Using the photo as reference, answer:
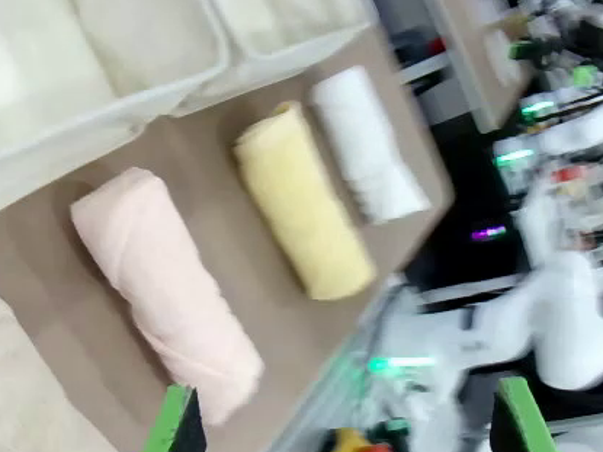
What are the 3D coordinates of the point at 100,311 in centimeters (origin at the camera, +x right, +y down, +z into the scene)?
(-16.1, 6.7, 40.0)

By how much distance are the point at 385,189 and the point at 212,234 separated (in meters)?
0.277

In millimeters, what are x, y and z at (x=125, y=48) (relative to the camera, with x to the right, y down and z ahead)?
(-154, -155, 428)

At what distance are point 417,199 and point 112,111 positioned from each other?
0.504m

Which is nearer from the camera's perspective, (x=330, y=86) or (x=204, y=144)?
(x=204, y=144)

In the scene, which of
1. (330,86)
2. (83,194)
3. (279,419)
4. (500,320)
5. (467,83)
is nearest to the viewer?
(83,194)

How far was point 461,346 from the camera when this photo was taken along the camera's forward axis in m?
0.865

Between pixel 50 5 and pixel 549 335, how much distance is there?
77.8 cm

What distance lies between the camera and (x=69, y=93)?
417 millimetres

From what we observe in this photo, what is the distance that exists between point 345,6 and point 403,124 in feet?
1.019

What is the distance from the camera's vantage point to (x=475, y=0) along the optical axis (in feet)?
6.477

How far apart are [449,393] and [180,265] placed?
0.718 m

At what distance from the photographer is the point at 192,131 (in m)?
0.523

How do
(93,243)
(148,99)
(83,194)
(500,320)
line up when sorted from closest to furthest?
1. (148,99)
2. (93,243)
3. (83,194)
4. (500,320)

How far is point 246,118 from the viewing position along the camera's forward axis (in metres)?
0.593

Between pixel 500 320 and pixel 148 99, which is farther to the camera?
pixel 500 320

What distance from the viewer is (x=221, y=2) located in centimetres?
60.1

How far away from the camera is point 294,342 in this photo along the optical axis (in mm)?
566

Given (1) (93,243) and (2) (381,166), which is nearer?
(1) (93,243)

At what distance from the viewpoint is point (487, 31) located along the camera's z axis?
6.492 ft

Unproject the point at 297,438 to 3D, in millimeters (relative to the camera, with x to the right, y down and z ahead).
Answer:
(-10, 311, 735)

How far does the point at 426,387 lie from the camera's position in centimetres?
93.1

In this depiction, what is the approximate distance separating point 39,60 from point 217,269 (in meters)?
0.255
